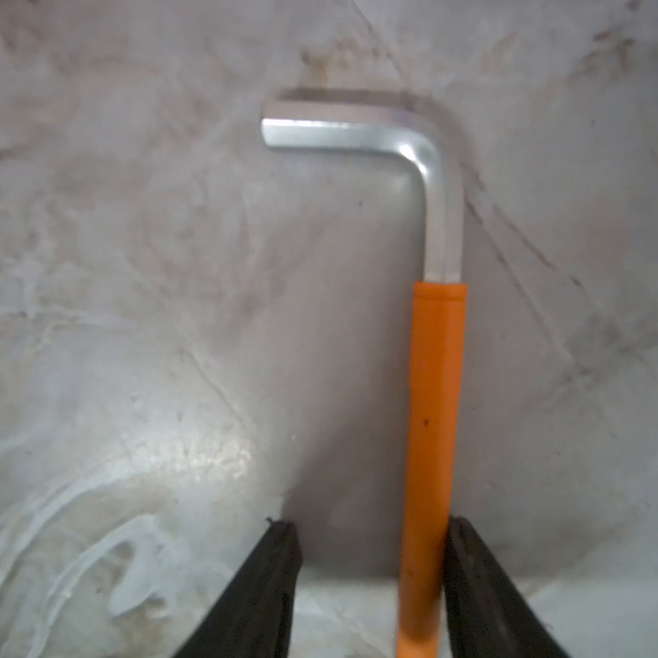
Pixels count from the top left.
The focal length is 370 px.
<question>up or down, gripper frame, gripper line to the orange-sleeved hex key, how far
Use millimeters. No need to be exact. Reply in plain English.</question>
<answer>Offset is 88 millimetres up.</answer>
<question>Tell me the along-axis distance from the gripper's tips to the orange-sleeved hex key. Use millimeters. No need to be exact. Reply in plain English.</question>
<answer>24 millimetres from the fingertips.</answer>
